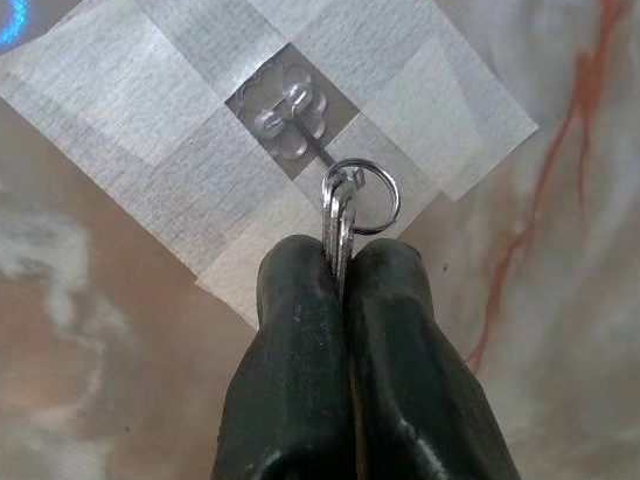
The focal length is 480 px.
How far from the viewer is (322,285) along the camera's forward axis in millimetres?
87

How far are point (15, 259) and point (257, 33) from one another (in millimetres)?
79

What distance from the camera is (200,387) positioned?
5.20 inches

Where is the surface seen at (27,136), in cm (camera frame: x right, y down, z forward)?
(-6.6, -2.3, 10.5)

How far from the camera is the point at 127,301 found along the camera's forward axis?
120mm

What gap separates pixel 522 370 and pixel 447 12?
12.3cm

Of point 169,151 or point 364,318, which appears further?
point 169,151

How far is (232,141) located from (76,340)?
0.064 meters

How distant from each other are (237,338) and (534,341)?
0.107 metres

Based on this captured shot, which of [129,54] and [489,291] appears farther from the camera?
[489,291]

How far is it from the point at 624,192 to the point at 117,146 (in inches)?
6.44

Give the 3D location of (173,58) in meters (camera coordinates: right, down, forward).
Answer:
(-0.034, -0.042, 0.110)

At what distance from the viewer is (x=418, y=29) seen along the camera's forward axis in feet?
0.413

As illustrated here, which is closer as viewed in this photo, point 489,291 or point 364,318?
point 364,318

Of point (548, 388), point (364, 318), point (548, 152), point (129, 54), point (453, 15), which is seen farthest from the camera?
point (548, 388)

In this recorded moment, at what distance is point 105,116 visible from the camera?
0.355ft

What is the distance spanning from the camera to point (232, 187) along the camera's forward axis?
0.120 metres

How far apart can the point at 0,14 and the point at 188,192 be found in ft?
0.174

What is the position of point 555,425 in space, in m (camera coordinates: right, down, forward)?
(0.092, 0.073, 0.187)

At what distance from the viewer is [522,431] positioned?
0.594 ft

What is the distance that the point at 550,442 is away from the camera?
0.619 feet

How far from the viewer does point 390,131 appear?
0.130 meters

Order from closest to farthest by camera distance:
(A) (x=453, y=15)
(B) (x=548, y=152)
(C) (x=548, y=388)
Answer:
(A) (x=453, y=15), (B) (x=548, y=152), (C) (x=548, y=388)
